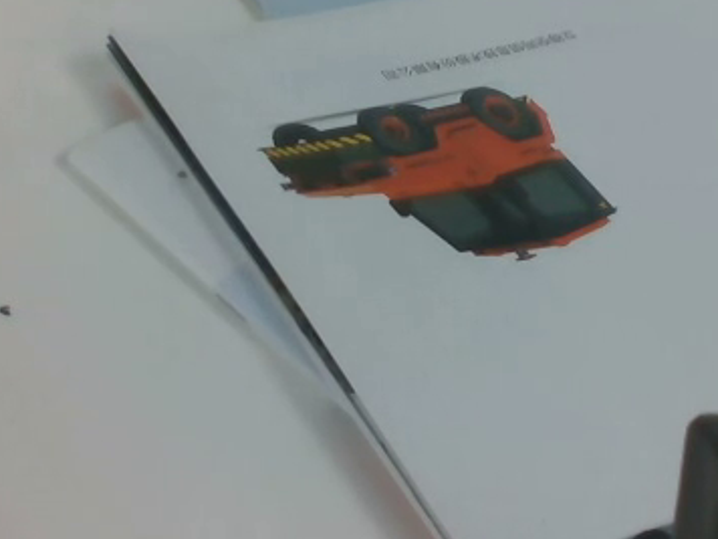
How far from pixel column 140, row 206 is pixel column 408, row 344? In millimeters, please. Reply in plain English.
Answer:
The straight-line distance between pixel column 408, row 344 and pixel column 140, row 206 is 75 mm.
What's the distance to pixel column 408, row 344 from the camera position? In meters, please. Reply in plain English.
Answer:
The estimated depth of pixel column 408, row 344 from the camera is 0.274 m.
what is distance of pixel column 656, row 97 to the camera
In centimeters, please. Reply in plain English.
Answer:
Measured from the camera, pixel column 656, row 97 is 35.7 cm away.
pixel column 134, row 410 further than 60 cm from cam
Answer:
no
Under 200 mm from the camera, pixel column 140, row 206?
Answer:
no
